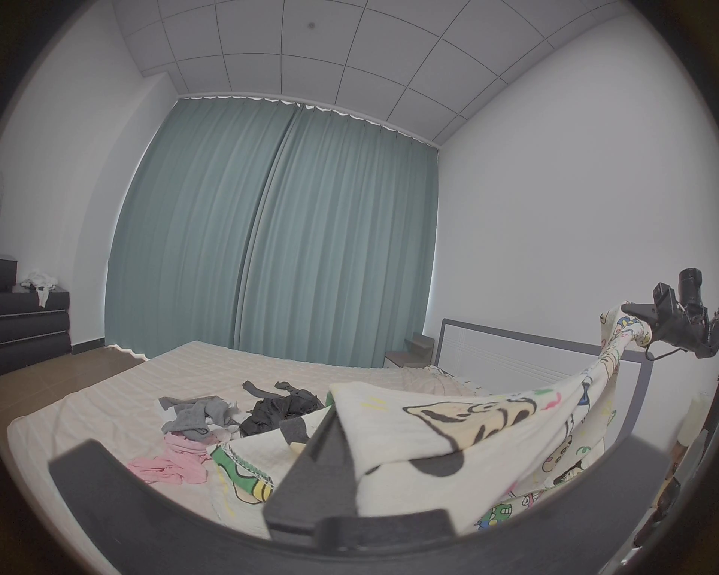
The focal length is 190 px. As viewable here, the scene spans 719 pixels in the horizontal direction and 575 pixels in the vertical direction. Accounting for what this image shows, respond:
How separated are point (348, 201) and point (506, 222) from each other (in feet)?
4.289

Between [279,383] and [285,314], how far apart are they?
736 mm

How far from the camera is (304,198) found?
1.594 meters

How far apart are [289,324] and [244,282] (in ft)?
1.677

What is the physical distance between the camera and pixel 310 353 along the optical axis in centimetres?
159.9

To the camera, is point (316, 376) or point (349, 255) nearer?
point (316, 376)

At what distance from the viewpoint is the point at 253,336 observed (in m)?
1.462

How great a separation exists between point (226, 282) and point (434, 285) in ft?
6.212

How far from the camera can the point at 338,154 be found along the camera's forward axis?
168.3 cm

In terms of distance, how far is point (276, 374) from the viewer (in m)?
1.016

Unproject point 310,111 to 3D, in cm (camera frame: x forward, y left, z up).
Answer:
(160.3, 52.0, 189.2)

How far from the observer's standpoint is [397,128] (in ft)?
6.039

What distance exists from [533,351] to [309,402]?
3.580 feet

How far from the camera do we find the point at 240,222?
4.724 feet

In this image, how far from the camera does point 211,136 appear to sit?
132.4cm

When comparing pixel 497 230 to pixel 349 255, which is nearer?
pixel 497 230

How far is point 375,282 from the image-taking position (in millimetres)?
1763

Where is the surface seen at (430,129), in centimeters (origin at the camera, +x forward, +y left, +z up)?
(176.8, -82.3, 181.8)

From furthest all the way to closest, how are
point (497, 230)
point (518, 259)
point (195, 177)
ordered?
point (195, 177), point (497, 230), point (518, 259)

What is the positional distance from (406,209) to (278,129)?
154.4 centimetres

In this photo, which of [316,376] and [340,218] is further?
[340,218]

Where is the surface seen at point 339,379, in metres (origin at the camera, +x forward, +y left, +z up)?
(1.138, 0.122, -0.571)

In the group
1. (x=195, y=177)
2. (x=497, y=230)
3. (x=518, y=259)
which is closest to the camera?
(x=518, y=259)
